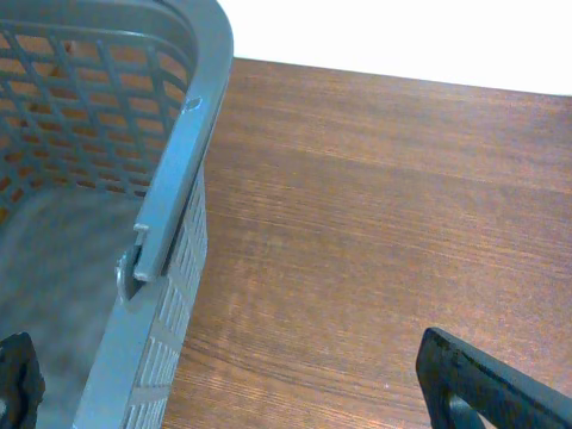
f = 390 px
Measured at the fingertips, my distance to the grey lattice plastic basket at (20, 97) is 333 mm.
